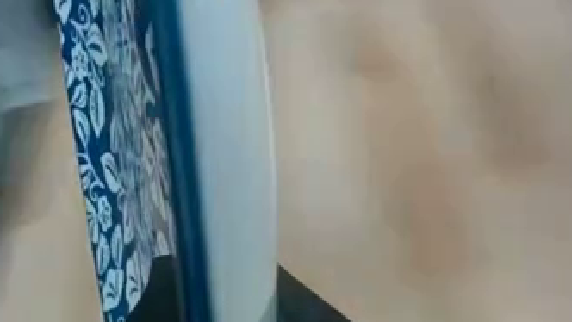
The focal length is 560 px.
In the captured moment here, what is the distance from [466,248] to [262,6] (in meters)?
0.268

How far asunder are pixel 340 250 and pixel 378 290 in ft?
0.095

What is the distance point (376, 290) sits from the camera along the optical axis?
0.877 ft

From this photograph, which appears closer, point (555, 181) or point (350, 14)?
point (555, 181)

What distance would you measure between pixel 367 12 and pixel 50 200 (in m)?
0.257

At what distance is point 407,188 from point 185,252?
0.825 feet

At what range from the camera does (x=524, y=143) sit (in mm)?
303

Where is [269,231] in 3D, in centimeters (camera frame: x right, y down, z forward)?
(-0.2, 0.8, 6.6)

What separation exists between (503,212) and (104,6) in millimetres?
216

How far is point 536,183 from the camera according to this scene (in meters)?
0.287

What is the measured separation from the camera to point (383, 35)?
0.393 meters

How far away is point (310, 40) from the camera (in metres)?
0.411

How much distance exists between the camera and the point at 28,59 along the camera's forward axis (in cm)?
45.6

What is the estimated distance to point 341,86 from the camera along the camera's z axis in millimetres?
370

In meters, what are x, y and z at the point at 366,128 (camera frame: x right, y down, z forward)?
(0.044, -0.019, 0.339)

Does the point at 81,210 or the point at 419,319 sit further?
the point at 81,210

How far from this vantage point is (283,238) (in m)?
0.300

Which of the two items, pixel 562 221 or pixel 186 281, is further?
pixel 562 221

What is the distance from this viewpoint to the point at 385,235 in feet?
0.942

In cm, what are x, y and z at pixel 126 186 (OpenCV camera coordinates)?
(-4.1, 0.7, 13.9)

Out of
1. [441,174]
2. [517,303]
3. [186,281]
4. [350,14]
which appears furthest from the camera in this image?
[350,14]

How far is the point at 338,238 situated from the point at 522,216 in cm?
8.4

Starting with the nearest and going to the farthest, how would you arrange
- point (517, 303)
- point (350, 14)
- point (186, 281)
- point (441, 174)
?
point (186, 281)
point (517, 303)
point (441, 174)
point (350, 14)
